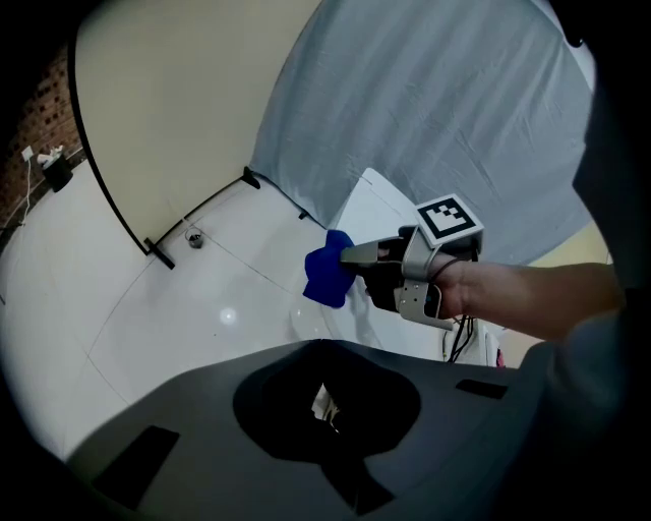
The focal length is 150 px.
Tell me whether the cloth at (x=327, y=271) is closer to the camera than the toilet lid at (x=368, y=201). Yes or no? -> yes
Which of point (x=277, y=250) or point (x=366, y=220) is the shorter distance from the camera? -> point (x=366, y=220)
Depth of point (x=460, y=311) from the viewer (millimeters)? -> roughly 139 mm
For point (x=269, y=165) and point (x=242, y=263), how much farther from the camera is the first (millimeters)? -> roughly 212 mm
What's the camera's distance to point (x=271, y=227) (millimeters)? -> roughly 814 mm
